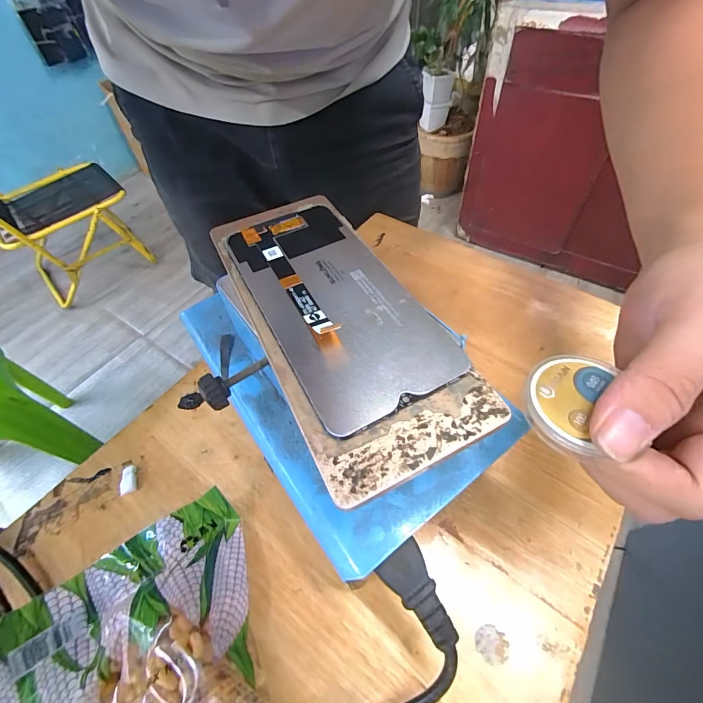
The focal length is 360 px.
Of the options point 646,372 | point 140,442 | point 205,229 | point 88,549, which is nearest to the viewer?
point 646,372

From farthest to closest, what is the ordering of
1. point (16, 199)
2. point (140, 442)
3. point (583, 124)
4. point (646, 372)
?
1. point (16, 199)
2. point (583, 124)
3. point (140, 442)
4. point (646, 372)

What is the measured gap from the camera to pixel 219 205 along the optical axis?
496 millimetres

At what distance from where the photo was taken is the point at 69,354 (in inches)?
49.39

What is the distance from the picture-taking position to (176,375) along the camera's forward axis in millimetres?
1217

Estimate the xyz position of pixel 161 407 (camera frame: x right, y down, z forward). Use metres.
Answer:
(-0.161, 0.047, 0.306)

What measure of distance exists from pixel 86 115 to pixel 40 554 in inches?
85.95

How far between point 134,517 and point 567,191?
1460mm

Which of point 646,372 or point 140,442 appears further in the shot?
point 140,442

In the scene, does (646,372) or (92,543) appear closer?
(646,372)

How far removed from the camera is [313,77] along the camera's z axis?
37.8 cm

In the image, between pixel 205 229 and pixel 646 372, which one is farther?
pixel 205 229

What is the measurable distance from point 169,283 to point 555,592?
5.188ft

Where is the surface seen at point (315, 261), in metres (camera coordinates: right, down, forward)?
(-0.020, -0.050, 0.202)

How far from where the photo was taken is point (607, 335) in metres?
0.33

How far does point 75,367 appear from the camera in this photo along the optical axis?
122.5cm

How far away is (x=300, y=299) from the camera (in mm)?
185

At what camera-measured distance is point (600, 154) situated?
44.44 inches

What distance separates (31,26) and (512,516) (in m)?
2.18

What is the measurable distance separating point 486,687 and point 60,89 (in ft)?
7.90

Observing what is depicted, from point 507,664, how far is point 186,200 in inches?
22.57

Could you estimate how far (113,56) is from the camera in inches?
15.24

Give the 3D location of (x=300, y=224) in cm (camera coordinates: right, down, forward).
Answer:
(-3.2, -7.8, 22.3)
